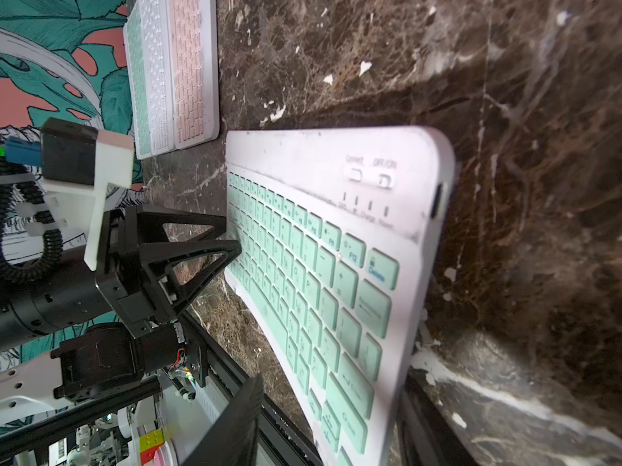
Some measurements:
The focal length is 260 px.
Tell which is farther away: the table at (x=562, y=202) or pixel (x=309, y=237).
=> pixel (x=309, y=237)
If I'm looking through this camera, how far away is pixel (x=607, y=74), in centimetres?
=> 7.6
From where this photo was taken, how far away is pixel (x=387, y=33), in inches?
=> 5.2
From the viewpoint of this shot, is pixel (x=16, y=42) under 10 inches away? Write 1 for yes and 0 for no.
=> 0
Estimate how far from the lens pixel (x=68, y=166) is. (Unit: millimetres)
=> 173
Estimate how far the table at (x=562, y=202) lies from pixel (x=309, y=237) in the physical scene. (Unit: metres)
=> 0.100
